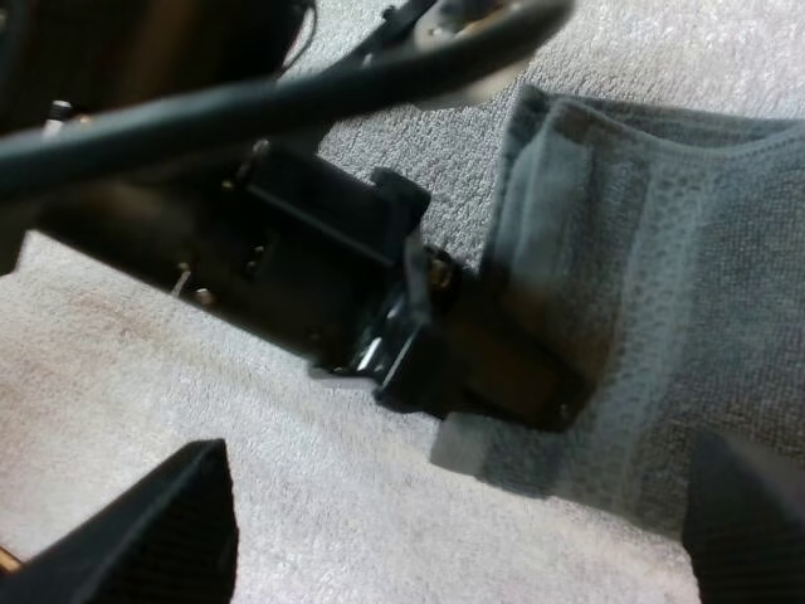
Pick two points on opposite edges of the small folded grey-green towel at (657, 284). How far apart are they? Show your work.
Real size ≈ 16.2 cm
Edge pixels: (605, 511), (697, 110)
Apparent size = sqrt((697 - 605)^2 + (511 - 110)^2) = 411 px
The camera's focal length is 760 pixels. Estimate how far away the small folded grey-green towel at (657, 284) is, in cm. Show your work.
Distance = focal length * real size / apparent size = 760 * 16.2 / 411 = 30.0 cm
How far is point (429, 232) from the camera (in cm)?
35.2
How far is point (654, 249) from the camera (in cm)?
30.4
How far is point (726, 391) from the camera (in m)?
0.284
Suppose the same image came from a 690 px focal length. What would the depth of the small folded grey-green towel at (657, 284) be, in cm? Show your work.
Distance = focal length * real size / apparent size = 690 * 16.2 / 411 = 27.2 cm
